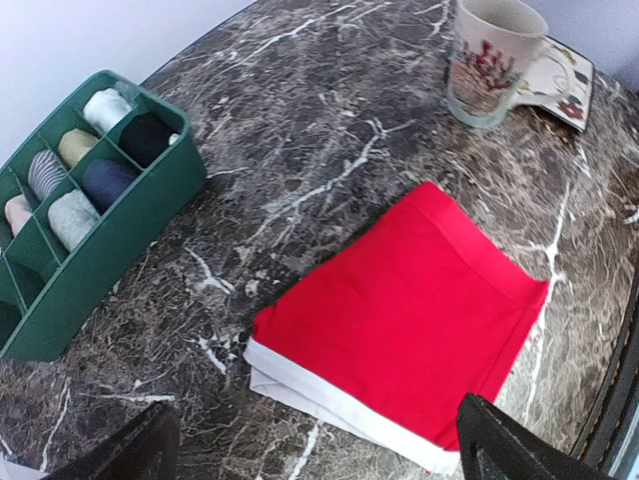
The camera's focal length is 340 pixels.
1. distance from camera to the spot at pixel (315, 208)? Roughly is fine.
13 inches
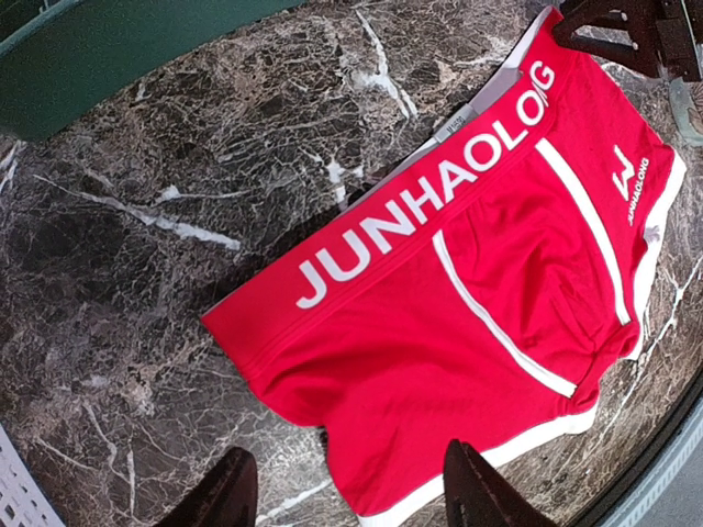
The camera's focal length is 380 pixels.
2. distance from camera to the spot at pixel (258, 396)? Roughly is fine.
6 inches
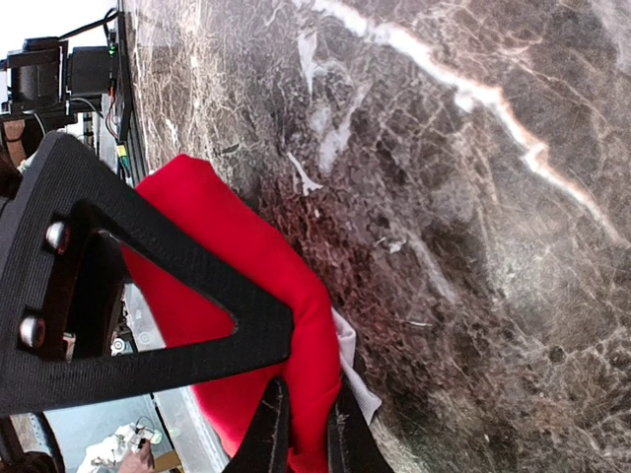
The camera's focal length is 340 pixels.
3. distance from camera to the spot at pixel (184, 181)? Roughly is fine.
4 inches
